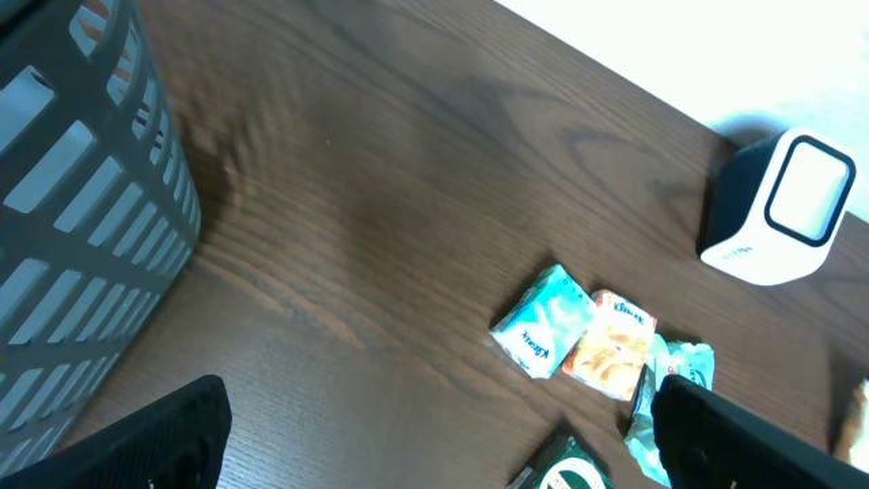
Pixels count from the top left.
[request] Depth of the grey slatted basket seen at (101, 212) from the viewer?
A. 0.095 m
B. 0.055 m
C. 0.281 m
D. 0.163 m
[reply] D. 0.163 m
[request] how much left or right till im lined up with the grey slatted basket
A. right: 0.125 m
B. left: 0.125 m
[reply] B. left: 0.125 m
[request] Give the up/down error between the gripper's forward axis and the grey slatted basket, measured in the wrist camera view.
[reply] Up: 0.011 m.
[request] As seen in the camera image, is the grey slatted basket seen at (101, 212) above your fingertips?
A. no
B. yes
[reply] B. yes
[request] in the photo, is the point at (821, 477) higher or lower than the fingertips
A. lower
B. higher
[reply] A. lower
